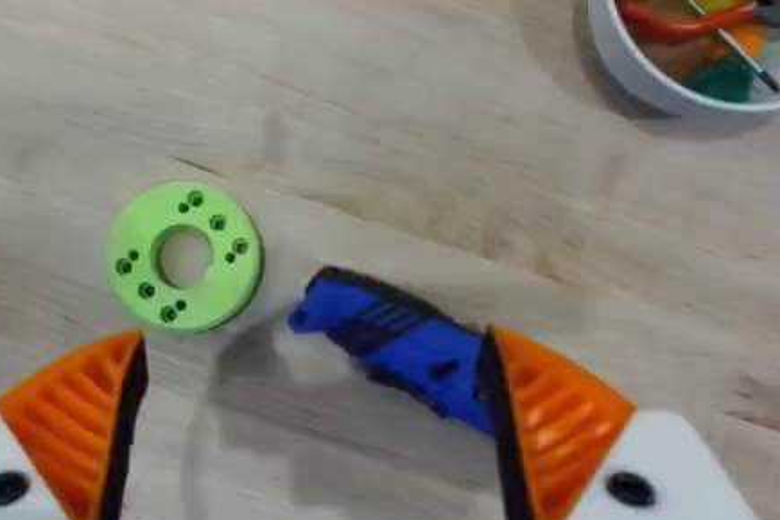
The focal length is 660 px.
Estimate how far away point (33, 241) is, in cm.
40.3
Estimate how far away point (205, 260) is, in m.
0.40
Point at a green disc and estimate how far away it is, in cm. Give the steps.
Pixel: (180, 205)
Edges: (106, 257), (260, 257)
Size in the image = 260 - 106 = 154 px
Physical size ≈ 9.0 cm
Depth = focal length × physical size / size in the image = 660 × 9.0 / 154 = 38.6 cm
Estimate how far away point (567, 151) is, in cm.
40.6
